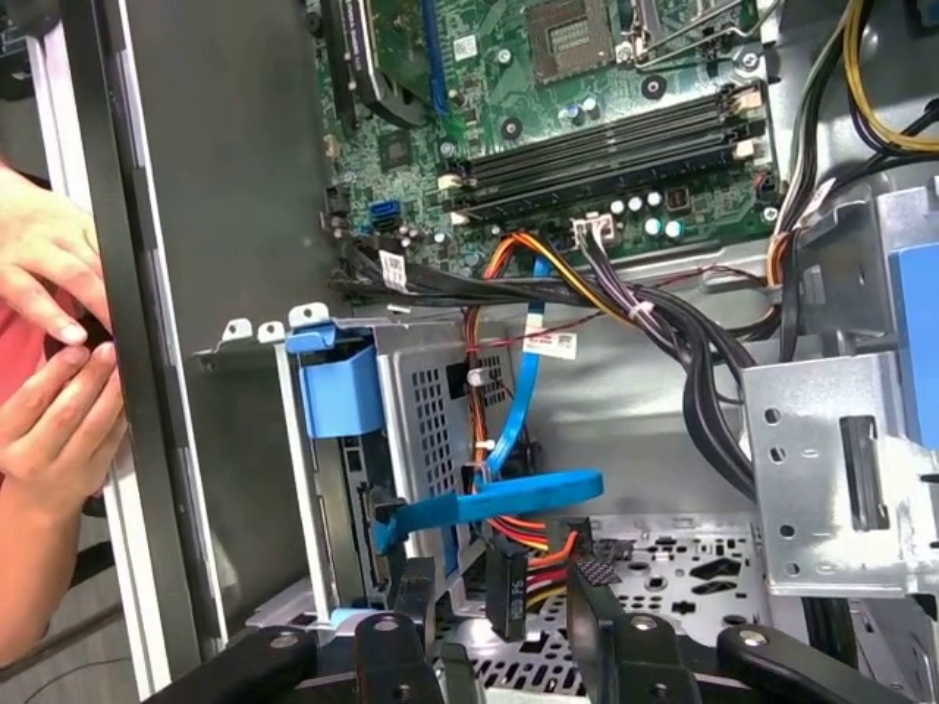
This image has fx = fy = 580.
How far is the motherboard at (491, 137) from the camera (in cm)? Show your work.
True span ≈ 24.7 cm
Edge pixels: (324, 137), (769, 137)
Span in pixels = 769 - 324 = 445 px
Distance = focal length × true span / span in pixels = 580 × 24.7 / 445 = 32.2 cm
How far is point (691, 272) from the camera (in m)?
0.291
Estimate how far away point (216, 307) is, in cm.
24.8
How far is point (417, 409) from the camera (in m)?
0.228
